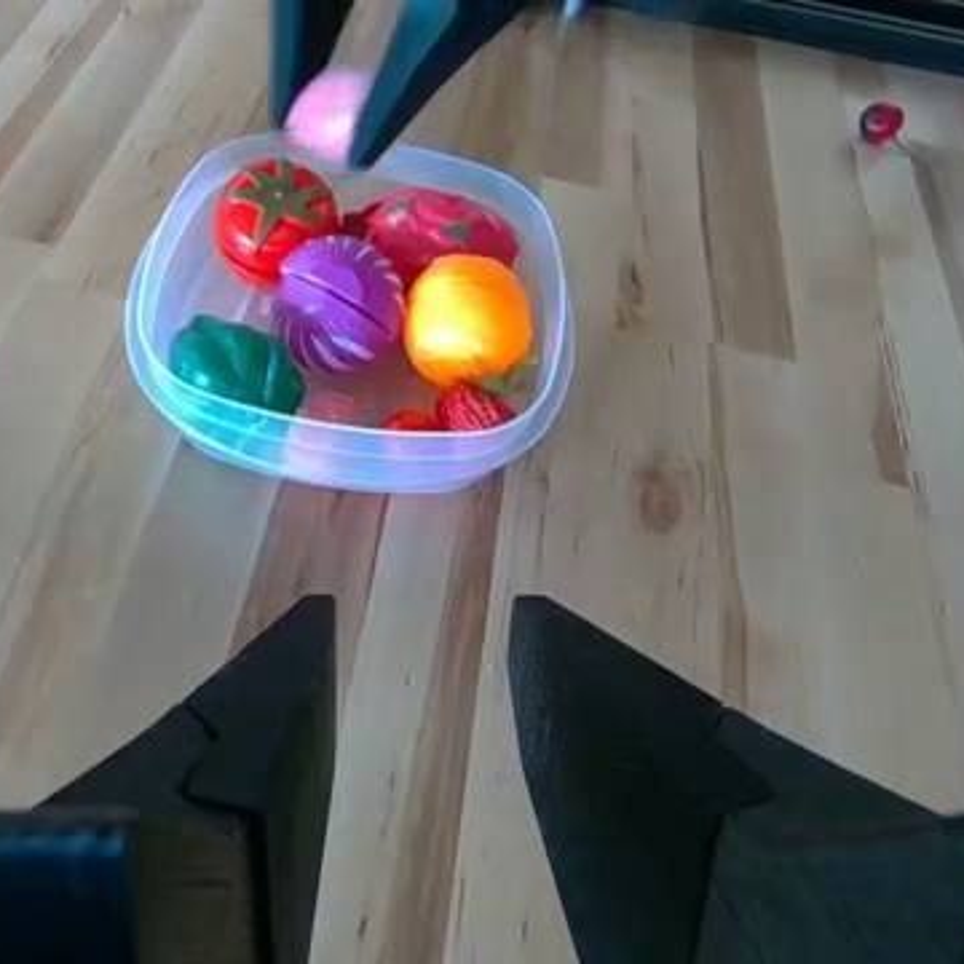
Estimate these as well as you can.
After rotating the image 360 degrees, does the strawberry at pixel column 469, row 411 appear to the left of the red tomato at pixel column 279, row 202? no
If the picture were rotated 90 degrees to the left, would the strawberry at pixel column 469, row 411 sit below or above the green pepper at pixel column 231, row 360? above
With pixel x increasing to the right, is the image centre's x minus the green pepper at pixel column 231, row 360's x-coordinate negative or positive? positive
